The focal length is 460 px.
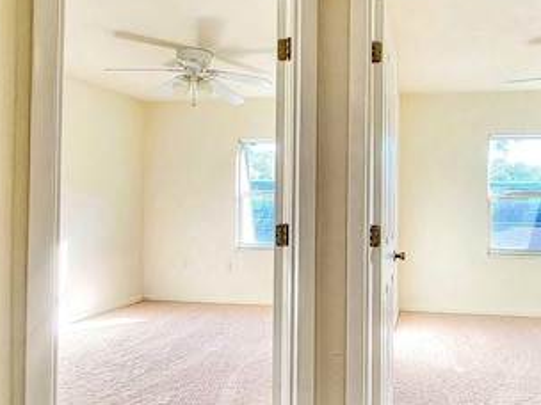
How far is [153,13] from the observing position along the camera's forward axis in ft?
10.4

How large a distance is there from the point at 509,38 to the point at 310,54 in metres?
2.25

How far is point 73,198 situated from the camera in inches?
190

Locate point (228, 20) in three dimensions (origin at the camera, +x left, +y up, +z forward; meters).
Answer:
(0.23, 1.17, 3.19)

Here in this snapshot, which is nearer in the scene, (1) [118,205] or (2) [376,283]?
(2) [376,283]

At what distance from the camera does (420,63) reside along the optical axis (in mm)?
3797

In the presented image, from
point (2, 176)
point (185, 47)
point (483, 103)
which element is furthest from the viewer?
point (483, 103)

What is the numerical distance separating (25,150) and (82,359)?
2641 mm

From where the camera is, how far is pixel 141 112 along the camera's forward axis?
578 cm

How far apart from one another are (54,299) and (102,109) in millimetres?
4170

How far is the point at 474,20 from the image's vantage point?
2.85 meters

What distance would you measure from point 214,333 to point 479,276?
2.79 metres

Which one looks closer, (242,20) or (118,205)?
(242,20)

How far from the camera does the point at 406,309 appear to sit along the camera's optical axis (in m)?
4.79

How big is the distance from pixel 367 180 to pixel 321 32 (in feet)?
1.74

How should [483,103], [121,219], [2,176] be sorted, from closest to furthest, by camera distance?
[2,176] → [483,103] → [121,219]

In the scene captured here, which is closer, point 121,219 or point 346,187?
point 346,187

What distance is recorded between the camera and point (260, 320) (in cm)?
466

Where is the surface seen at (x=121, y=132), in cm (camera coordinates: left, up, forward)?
(156, 74, 550)

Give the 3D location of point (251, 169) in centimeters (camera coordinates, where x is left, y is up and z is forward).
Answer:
(16, 36, 555)

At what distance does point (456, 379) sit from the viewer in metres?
2.83

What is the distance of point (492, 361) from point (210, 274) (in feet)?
11.1

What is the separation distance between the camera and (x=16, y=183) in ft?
4.48
